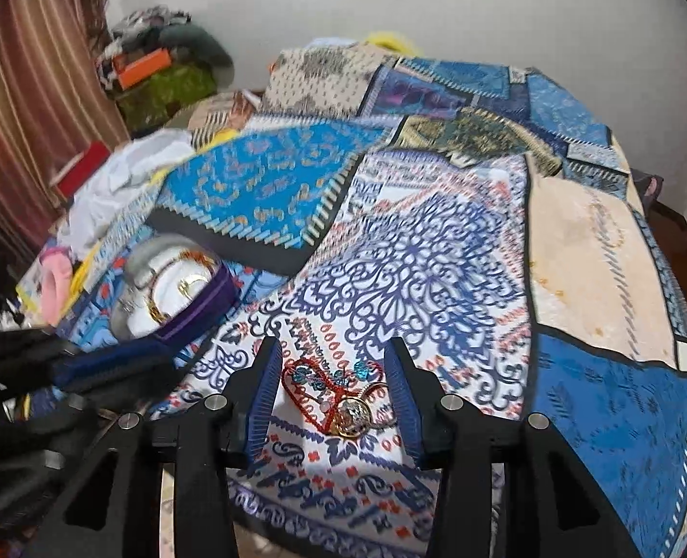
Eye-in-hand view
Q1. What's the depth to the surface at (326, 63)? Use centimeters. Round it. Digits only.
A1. 49

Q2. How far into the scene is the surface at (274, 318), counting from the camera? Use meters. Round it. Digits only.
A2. 0.15

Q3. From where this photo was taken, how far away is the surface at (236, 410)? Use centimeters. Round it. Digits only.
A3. 8

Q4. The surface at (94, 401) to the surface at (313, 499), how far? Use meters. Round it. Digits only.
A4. 0.09

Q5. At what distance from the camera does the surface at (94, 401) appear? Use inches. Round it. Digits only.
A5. 3

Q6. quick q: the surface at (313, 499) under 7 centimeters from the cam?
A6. Nope

